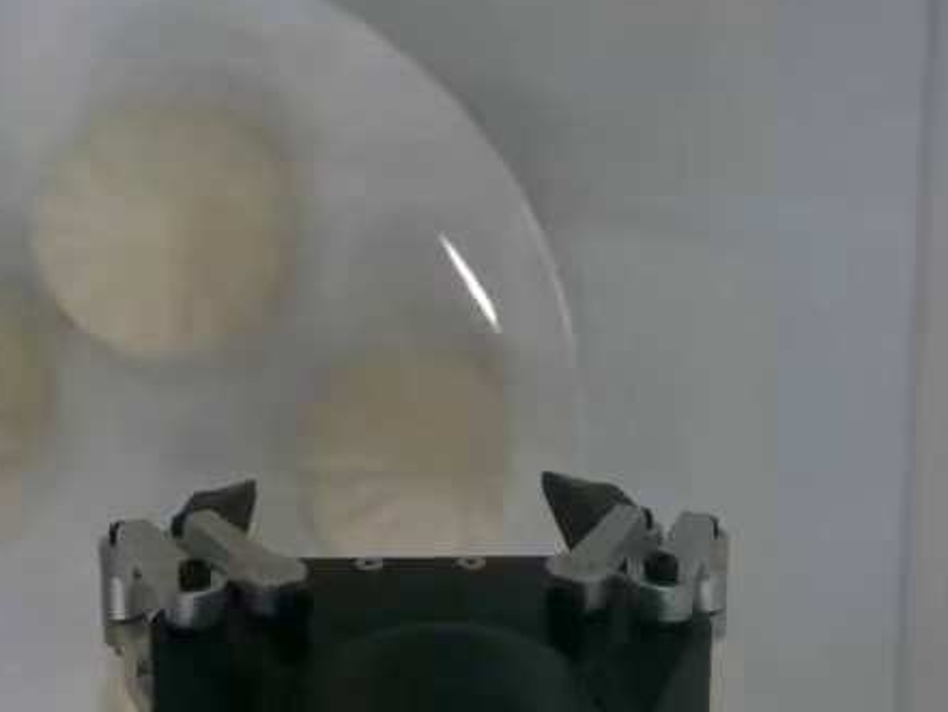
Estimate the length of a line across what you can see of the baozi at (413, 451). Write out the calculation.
Actual span ~ 8.0 cm
Edges: (302, 451), (506, 451)
Span in pixels = 506 - 302 = 204 px
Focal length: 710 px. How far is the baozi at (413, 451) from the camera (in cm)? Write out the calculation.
Distance from the camera = focal length * actual span / span in pixels = 710 * 8.0 / 204 = 27.8 cm
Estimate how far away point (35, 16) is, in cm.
21.3
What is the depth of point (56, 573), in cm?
22.5
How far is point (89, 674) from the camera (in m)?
0.228
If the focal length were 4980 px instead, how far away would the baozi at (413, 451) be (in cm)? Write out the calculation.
Distance from the camera = focal length * actual span / span in pixels = 4980 * 8.0 / 204 = 195.3 cm
